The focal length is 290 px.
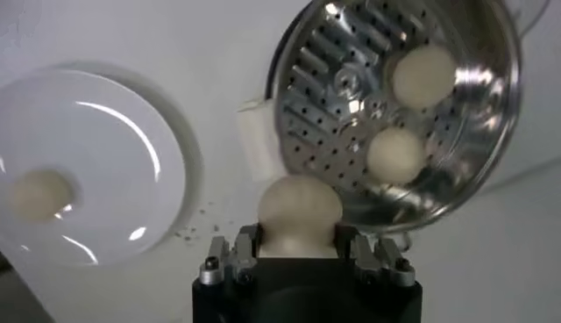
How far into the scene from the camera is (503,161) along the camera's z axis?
24.29 inches

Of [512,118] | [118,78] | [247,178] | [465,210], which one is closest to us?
[512,118]

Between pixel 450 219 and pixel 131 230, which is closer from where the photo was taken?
pixel 131 230

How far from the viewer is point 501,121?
0.355 metres

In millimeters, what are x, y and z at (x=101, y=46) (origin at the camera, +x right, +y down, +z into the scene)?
(-275, -174, 428)

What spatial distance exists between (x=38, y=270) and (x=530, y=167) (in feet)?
3.327

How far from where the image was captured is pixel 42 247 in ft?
1.635

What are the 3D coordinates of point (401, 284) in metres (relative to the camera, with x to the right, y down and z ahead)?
(0.060, 0.062, 0.145)

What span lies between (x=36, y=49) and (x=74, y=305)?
1.485ft

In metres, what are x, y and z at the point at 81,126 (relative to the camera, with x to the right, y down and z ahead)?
(-0.321, -0.057, 0.453)

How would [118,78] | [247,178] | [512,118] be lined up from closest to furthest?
[512,118], [118,78], [247,178]

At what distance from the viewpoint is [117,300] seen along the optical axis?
1.804 ft

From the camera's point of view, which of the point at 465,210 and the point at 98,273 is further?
the point at 465,210

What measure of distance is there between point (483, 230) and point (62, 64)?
2.617 feet

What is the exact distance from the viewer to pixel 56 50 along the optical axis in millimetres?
420

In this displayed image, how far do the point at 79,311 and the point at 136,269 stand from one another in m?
0.136

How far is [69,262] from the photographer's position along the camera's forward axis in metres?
0.512

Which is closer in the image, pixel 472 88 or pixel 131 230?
pixel 472 88

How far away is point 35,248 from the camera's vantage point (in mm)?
498

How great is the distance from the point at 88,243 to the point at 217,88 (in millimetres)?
359

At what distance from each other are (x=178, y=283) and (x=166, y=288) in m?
0.026

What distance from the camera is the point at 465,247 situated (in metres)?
0.542

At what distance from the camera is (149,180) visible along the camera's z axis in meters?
0.493
